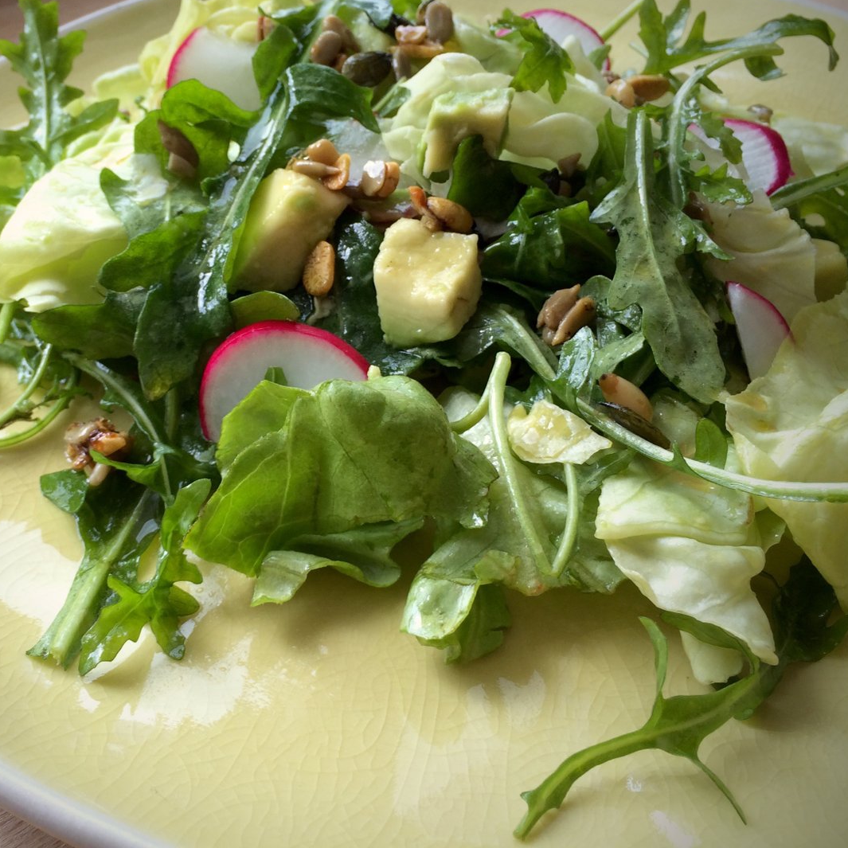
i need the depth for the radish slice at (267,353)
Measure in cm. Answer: 29.1 cm, roughly.
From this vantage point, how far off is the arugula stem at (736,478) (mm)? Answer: Somewhere near 254 mm.
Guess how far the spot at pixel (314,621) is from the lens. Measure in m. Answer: Looks like 0.265 m.
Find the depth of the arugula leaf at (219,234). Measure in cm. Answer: Estimated at 30.8 cm.
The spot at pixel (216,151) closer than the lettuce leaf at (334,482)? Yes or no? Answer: No
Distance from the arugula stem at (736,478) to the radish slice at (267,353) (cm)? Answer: Roughly 8.9 cm.
